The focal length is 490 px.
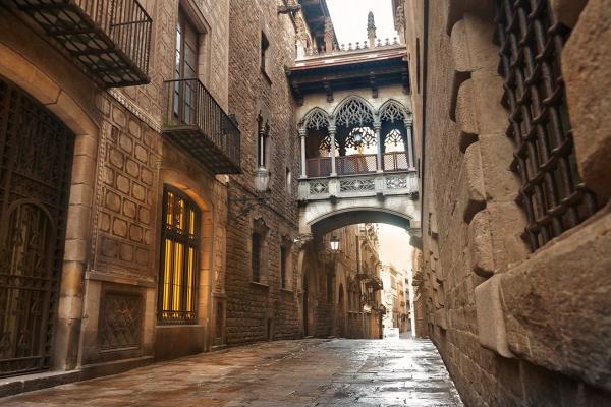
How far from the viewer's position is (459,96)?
2543 mm

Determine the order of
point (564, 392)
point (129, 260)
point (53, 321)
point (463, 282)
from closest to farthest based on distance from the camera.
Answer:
point (564, 392) → point (463, 282) → point (53, 321) → point (129, 260)

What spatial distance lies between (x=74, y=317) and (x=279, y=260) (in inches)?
413

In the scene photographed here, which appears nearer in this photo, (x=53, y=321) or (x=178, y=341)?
(x=53, y=321)

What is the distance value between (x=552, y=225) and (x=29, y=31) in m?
5.84

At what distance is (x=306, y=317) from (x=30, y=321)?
1478 cm

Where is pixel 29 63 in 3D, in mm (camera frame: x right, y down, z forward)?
(-3107, -1573, 5547)

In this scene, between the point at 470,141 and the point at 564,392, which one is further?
the point at 470,141

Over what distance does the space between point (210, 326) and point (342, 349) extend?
122 inches

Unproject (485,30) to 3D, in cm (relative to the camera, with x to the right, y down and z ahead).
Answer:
(91, -87, 249)

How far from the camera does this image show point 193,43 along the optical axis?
10883 mm

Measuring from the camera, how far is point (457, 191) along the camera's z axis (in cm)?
321

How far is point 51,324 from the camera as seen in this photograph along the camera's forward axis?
5988 millimetres

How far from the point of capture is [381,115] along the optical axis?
19016mm

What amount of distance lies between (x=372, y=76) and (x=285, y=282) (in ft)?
27.3

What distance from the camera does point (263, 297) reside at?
47.0 ft

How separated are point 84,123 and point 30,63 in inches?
43.3

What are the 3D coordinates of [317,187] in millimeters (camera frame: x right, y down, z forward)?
(452, -609, 19047)

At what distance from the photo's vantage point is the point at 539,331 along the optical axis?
1.54 meters

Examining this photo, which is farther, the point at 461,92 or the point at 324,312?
the point at 324,312

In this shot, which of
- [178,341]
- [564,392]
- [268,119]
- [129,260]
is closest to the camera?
[564,392]

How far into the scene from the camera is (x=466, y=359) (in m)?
3.69

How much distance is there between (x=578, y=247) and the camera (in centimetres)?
119
